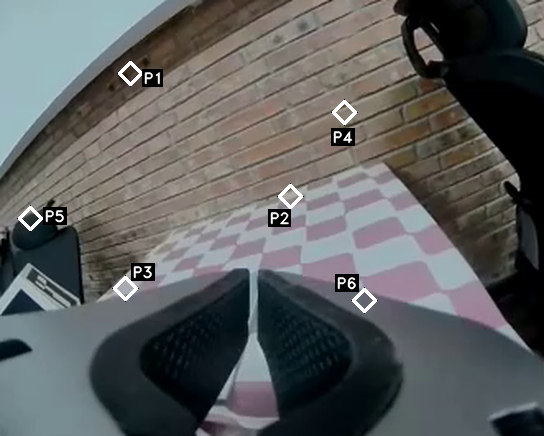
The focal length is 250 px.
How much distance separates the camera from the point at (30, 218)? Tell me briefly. Maybe 889 mm.
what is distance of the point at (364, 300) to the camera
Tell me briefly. I'd estimate 91 mm.
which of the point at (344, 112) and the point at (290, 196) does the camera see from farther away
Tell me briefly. The farther one is the point at (290, 196).
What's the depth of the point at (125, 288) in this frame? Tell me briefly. It's 624 mm away.
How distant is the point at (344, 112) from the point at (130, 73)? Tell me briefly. It comes to 765 mm.
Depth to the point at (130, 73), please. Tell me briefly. 712 mm or so.
